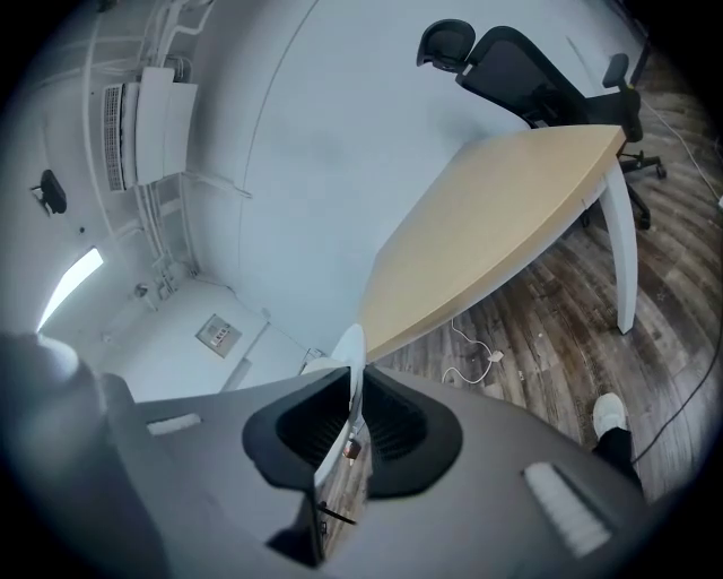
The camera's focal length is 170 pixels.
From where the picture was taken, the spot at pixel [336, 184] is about 40.8 inches away.
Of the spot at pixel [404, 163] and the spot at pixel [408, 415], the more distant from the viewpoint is the spot at pixel [404, 163].
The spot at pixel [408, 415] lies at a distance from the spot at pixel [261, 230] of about 70.8 inches.
